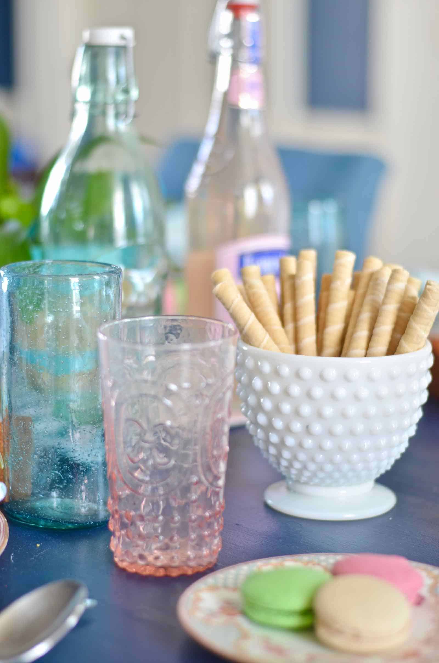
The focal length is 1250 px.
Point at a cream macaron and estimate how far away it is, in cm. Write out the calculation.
Location: (361, 614)
Endpoints: (313, 606), (410, 622)
Size in pixels = sqrt((410 - 313)^2 + (622 - 606)^2) = 98 px
Actual size ≈ 4.3 cm
Distance from the camera = focal length * actual size / size in pixels = 1250 * 4.3 / 98 = 54.8 cm
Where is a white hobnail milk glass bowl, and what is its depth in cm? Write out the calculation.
Location: (331, 426)
Endpoints: (247, 427), (416, 424)
Size in pixels = sqrt((416 - 247)^2 + (427 - 424)^2) = 169 px
Actual size ≈ 9.3 cm
Distance from the camera = focal length * actual size / size in pixels = 1250 * 9.3 / 169 = 68.8 cm
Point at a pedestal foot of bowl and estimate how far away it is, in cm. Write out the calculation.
Location: (330, 500)
Endpoints: (264, 498), (395, 502)
Size in pixels = sqrt((395 - 264)^2 + (502 - 498)^2) = 131 px
Actual size ≈ 7.6 cm
Distance from the camera = focal length * actual size / size in pixels = 1250 * 7.6 / 131 = 72.5 cm
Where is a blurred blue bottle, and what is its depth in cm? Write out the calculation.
Location: (106, 178)
Endpoints: (94, 29), (126, 315)
Size in pixels = sqrt((126 - 94)^2 + (315 - 29)^2) = 288 px
Actual size ≈ 21.3 cm
Distance from the camera = focal length * actual size / size in pixels = 1250 * 21.3 / 288 = 92.4 cm
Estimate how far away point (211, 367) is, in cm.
62.2
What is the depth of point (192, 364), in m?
0.618
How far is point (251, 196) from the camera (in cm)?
103.4
